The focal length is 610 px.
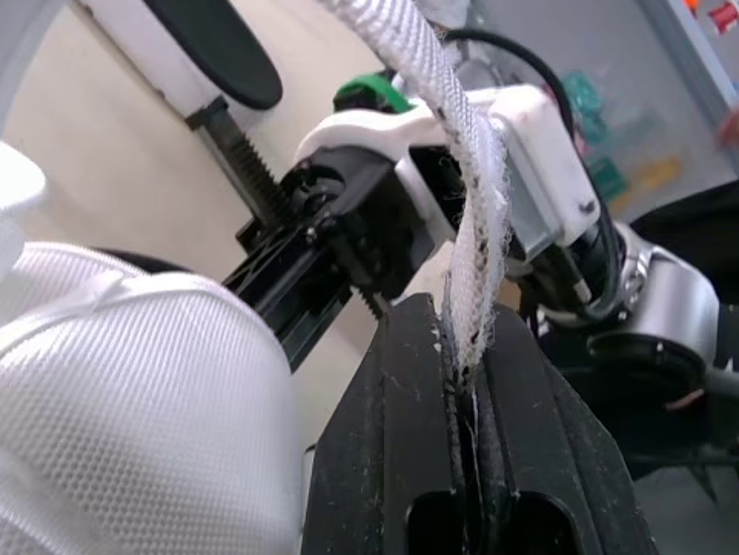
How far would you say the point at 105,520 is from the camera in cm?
8.8

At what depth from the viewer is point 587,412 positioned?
2.70 inches

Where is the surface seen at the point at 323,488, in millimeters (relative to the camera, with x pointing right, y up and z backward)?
(-5, -21, -62)

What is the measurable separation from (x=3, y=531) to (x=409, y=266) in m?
0.136

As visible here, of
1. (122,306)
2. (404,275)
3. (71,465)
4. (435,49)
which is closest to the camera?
(435,49)

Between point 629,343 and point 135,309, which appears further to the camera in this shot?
point 629,343

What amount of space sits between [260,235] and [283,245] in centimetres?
2.3

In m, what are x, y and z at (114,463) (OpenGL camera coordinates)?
(-0.040, -0.029, -0.095)

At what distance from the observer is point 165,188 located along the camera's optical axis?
9.84 inches

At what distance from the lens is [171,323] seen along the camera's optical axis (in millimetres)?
130

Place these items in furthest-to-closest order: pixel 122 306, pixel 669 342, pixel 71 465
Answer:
pixel 669 342 → pixel 122 306 → pixel 71 465

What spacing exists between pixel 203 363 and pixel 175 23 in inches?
7.76

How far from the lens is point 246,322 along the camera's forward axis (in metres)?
0.155

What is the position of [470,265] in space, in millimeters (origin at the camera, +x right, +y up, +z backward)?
(12, 1, -73)

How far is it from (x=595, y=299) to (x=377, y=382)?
246mm

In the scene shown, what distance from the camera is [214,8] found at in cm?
30.4

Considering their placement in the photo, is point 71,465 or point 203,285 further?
point 203,285

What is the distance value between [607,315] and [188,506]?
0.258m

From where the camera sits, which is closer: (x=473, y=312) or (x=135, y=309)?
(x=473, y=312)

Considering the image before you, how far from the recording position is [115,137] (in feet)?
0.796

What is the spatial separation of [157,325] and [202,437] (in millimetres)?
27

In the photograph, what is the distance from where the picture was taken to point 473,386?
0.071 metres

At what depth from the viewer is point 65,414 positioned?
0.094 metres
